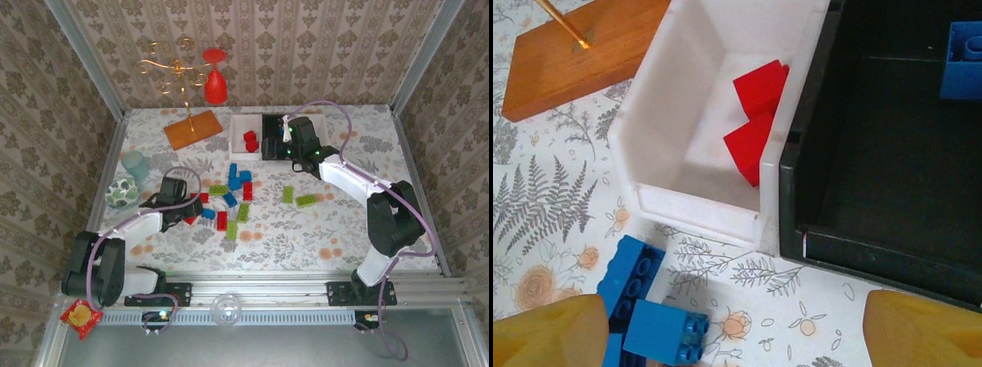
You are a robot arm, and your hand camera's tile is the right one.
### Nearest to the fingers out of the white tray at (x=700, y=207) and the black tray at (x=884, y=260)?
Closer one's the black tray.

